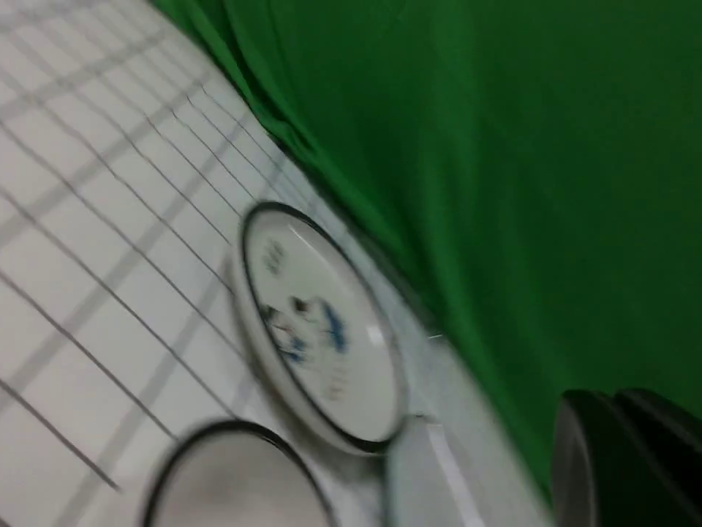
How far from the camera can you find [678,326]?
74.4 centimetres

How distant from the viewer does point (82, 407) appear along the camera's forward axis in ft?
0.807

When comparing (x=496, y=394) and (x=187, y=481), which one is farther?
(x=496, y=394)

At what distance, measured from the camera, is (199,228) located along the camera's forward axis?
39.3cm

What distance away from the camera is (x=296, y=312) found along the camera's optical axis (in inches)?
16.63

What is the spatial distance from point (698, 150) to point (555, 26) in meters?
0.196

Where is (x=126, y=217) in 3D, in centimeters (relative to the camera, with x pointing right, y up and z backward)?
(-11.5, 2.3, -34.0)

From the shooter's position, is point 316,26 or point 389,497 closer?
point 389,497

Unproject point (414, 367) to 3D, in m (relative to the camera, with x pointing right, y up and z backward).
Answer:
(0.056, -0.092, -0.581)

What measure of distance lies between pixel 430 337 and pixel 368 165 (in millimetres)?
183

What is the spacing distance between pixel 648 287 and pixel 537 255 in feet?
0.439

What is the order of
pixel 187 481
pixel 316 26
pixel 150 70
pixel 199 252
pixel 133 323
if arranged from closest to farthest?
1. pixel 187 481
2. pixel 133 323
3. pixel 199 252
4. pixel 150 70
5. pixel 316 26

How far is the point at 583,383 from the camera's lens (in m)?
0.775

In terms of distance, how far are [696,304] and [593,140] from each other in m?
0.237

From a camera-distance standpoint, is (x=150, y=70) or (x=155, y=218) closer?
(x=155, y=218)

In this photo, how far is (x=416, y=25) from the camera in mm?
591

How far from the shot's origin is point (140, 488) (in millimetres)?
248

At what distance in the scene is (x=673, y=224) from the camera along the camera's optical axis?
0.688 metres

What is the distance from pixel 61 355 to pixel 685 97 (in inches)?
23.62

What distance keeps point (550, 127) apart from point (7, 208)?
1.649 ft

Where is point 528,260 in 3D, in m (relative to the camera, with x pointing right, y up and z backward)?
(0.188, 0.003, -0.700)

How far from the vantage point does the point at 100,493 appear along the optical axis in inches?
9.13

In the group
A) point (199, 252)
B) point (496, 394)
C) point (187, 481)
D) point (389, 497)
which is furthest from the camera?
point (496, 394)
